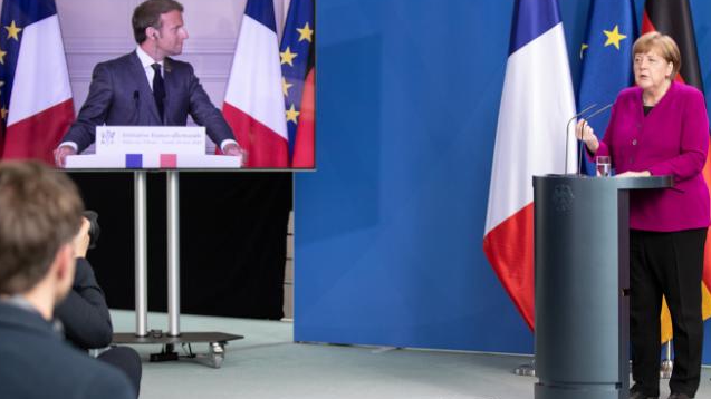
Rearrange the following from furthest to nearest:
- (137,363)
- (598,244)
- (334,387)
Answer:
1. (334,387)
2. (598,244)
3. (137,363)

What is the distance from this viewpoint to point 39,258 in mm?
2720

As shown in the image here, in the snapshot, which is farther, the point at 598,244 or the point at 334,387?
the point at 334,387

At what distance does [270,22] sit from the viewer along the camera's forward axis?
1197 cm

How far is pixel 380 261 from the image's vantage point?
12.9 metres

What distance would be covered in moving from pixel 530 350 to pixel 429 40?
1.61m

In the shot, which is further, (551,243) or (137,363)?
(551,243)

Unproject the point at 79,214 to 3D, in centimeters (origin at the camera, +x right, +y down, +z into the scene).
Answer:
(-31, 2, 289)

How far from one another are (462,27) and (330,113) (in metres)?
0.99

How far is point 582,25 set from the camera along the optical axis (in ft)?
38.8

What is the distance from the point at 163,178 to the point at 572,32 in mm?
4541

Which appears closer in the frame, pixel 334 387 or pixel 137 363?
pixel 137 363

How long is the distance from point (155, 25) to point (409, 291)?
1978 millimetres

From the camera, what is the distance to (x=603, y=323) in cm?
887

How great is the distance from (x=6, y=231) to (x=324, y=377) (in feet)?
28.1

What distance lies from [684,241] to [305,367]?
9.49 feet

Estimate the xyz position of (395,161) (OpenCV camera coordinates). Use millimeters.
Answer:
(202, -193, 12749)

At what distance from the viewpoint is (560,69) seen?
11.3 meters

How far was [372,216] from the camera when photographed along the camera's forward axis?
42.4 ft

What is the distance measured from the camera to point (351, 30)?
507 inches

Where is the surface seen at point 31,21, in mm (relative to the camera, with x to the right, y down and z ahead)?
(-1526, -839, 11988)

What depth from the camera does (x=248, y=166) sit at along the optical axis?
12.0 metres

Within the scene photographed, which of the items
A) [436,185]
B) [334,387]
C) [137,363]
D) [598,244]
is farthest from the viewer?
[436,185]
